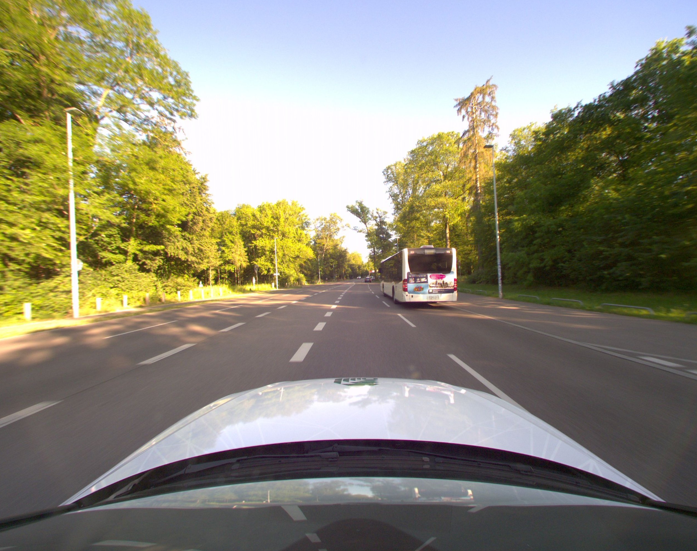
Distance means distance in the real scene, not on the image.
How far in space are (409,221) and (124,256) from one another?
43633 millimetres

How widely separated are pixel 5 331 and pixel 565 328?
1779 centimetres

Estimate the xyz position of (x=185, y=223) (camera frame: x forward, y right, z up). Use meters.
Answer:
(27.43, -16.48, 5.20)

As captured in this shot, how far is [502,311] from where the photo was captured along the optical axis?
36.5 ft

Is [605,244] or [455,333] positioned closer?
[455,333]

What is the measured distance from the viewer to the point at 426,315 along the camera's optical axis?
10.3 metres

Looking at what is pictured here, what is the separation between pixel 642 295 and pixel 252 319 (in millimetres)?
18453

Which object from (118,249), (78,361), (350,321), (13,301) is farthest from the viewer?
(118,249)

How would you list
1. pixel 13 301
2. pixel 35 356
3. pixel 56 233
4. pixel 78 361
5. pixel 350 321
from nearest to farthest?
pixel 78 361 → pixel 35 356 → pixel 350 321 → pixel 13 301 → pixel 56 233

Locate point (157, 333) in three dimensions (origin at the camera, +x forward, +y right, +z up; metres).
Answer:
(7.88, -5.55, -1.66)

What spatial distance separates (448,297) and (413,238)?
54.9m

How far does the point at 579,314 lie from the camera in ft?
32.6

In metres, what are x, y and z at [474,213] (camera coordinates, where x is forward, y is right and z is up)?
(26.49, 12.54, 6.05)

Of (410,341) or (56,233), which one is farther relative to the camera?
(56,233)

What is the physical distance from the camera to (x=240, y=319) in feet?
33.4

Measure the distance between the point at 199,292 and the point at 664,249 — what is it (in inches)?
1309

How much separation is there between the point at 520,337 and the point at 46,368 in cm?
977

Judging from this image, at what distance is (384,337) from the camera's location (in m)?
6.83

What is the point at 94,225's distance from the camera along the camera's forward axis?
1725 cm

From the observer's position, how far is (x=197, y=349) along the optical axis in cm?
596

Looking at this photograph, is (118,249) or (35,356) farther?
(118,249)

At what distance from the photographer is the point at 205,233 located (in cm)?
3149

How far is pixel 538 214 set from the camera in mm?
20422
